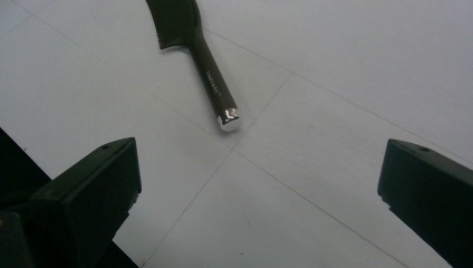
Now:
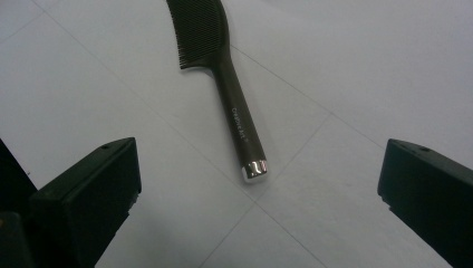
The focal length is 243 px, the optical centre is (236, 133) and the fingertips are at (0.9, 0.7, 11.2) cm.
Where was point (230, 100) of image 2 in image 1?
[204, 66]
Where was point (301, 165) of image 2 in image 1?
[270, 115]
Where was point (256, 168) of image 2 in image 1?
[228, 114]
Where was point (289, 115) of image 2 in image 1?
[256, 77]
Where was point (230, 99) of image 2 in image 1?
[204, 66]
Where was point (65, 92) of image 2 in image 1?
[57, 79]
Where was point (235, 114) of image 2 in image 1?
[209, 76]
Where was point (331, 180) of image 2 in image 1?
[296, 124]
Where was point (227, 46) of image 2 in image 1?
[199, 26]
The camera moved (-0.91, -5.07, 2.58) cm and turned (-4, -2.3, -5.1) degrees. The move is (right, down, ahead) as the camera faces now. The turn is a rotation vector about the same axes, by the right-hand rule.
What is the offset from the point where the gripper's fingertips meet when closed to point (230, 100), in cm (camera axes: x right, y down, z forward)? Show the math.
In image 1: (204, 66)
Lens distortion: small
With the camera's turn undone = (204, 66) rotated by (4, 2.3, 5.1) degrees = (220, 45)
Shift in y = 45 - 100 = -55 px
Pixels from centre = 45 - 133 = -88 px
Depth = (focal length · move down - pixels from centre · move ahead) / shift = (243 · (-5.07) - (-88) · 2.58) / (-55) = (-1232.01 - (-227.04)) / (-55) = -1004.97 / (-55) = 18.3 cm
Right of the camera = (x - centre x) · depth / focal length = (230 - 236) · 18.3 / 243 = -0.5 cm
Down from the camera = (y - centre y) · depth / focal length = (100 - 133) · 18.3 / 243 = -2.5 cm
From the fingertips = (right, down, depth) - fingertips = (-0.5, -2.5, 18.3) - (0.9, 0.7, 11.2) = (-1.4, -3.2, 7.1) cm
If I closed now, would that point be between the fingertips? no
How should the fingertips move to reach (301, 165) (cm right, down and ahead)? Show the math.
In image 1: (270, 115)
Lens distortion: small
With the camera's turn undone = (270, 115) rotated by (4, 2.3, 5.1) degrees = (283, 101)
Shift in y = 101 - 165 = -64 px
Pixels from centre = 101 - 133 = -32 px
Depth = (focal length · move down - pixels from centre · move ahead) / shift = (243 · (-5.07) - (-32) · 2.58) / (-64) = (-1232.01 - (-82.56)) / (-64) = -1149.45 / (-64) = 18.0 cm
Right of the camera = (x - centre x) · depth / focal length = (301 - 236) · 18.0 / 243 = 4.8 cm
Down from the camera = (y - centre y) · depth / focal length = (165 - 133) · 18.0 / 243 = 2.4 cm
From the fingertips = (right, down, depth) - fingertips = (4.8, 2.4, 18.0) - (0.9, 0.7, 11.2) = (3.9, 1.7, 6.8) cm
If I closed now, would that point be between the fingertips? no
